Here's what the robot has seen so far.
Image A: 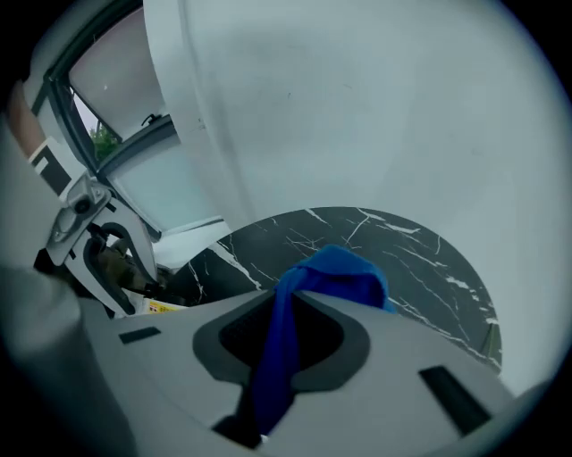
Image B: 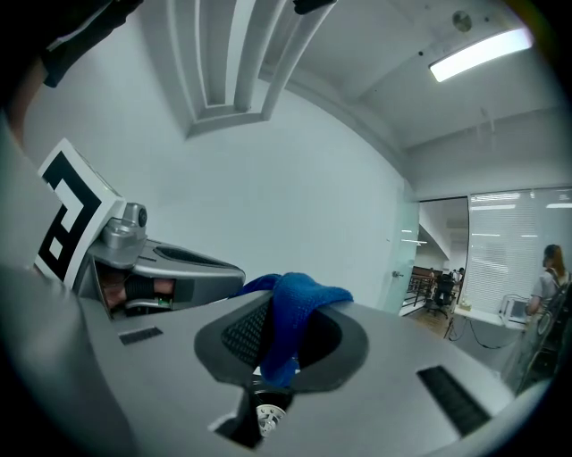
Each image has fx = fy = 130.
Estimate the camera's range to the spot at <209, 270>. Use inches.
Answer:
4.0 inches
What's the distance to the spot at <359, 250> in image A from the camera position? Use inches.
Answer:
8.5 inches
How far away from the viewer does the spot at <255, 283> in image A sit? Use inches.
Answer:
7.7 inches
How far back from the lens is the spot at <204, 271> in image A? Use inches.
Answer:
8.4 inches
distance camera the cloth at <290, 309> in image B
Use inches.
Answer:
3.1 inches
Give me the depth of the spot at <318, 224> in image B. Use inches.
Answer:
43.9 inches
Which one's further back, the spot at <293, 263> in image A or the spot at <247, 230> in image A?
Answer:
the spot at <247, 230> in image A
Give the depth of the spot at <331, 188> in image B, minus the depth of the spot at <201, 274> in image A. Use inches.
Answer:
37.9 inches
